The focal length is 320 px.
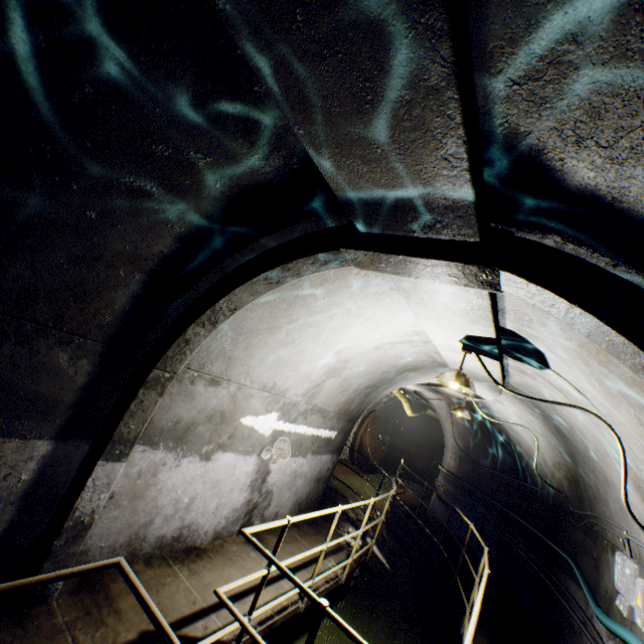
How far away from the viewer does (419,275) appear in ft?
7.34

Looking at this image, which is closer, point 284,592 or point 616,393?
point 616,393

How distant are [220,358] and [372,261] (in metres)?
2.23

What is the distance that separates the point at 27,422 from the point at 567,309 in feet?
12.4

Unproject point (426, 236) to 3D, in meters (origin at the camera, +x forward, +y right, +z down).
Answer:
(2.01, 0.65, -0.53)

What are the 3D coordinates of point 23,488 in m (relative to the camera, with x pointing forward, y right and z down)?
(2.65, -2.46, 1.37)

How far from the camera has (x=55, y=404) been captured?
105 inches

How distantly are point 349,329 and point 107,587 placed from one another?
12.3 ft

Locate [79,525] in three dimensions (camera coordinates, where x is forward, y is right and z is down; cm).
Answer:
(287, -216, 182)

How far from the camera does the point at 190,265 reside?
8.91 feet

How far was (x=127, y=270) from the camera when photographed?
99.3 inches

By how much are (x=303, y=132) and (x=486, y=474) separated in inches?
403

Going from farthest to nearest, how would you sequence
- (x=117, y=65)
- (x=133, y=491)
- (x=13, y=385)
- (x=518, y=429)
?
1. (x=518, y=429)
2. (x=133, y=491)
3. (x=13, y=385)
4. (x=117, y=65)

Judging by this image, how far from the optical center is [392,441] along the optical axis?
67.1 ft

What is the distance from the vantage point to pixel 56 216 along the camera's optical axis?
2.06 m

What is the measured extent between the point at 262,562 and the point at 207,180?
504 cm

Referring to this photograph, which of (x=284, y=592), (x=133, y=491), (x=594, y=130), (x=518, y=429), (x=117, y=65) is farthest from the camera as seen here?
(x=518, y=429)

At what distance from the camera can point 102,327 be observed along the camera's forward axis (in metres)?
2.69

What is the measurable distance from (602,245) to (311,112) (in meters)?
1.42

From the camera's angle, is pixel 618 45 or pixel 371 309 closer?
pixel 618 45

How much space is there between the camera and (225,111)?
1.69m

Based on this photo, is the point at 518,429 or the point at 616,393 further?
the point at 518,429

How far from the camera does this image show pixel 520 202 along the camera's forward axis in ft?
5.07
